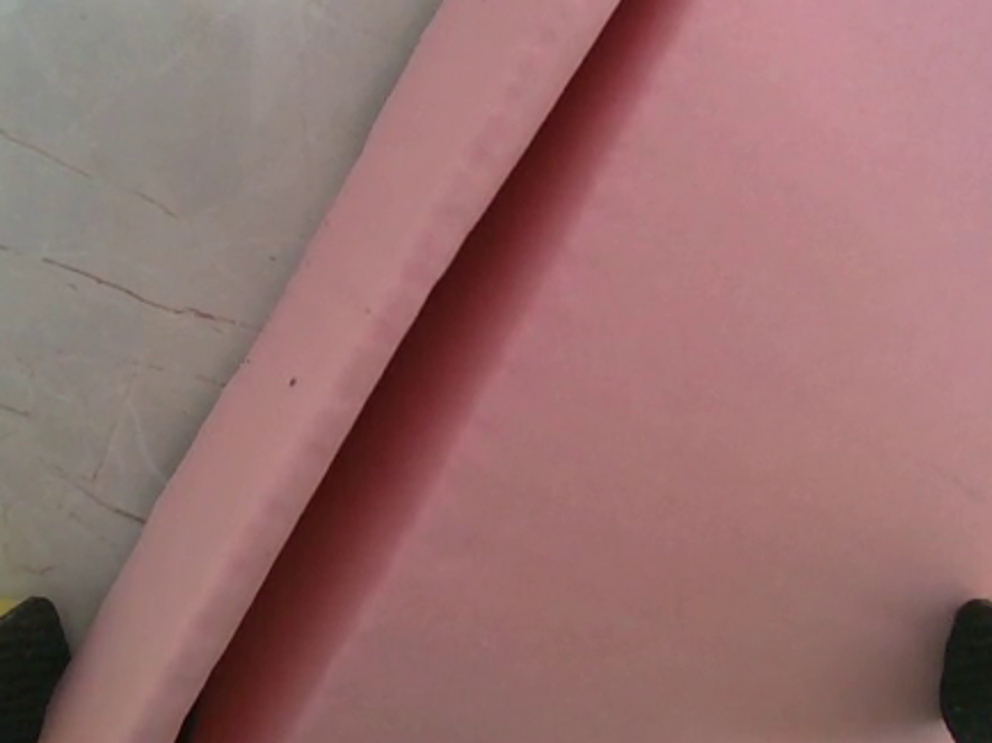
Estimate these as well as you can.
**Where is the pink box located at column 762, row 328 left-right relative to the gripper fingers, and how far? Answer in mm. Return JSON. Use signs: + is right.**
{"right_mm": 22}

